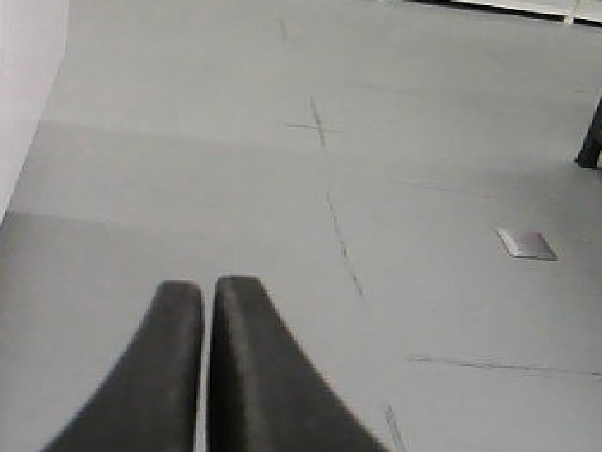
Q: Which is farther away in this picture, point (78, 243) or point (570, 176)?
A: Point (570, 176)
Q: Who is nearer to the camera, point (522, 385) or point (319, 73)?
A: Point (522, 385)
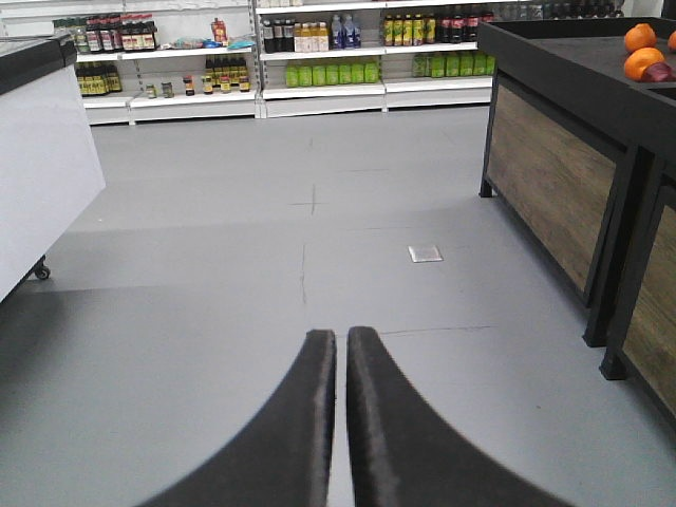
Q: Which is farther away in this picture, point (232, 212) or point (529, 255)?
A: Point (232, 212)
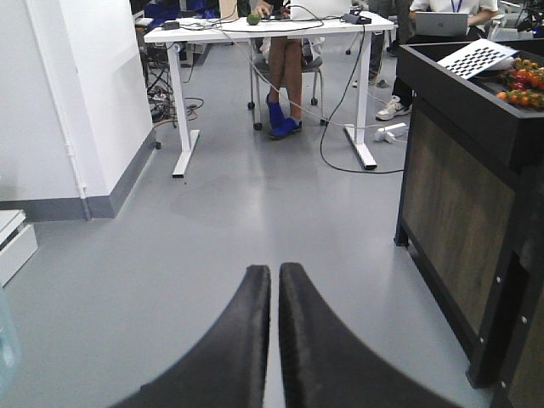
Q: Which is farther away in this picture, point (440, 110) or point (361, 265)?
A: Point (361, 265)
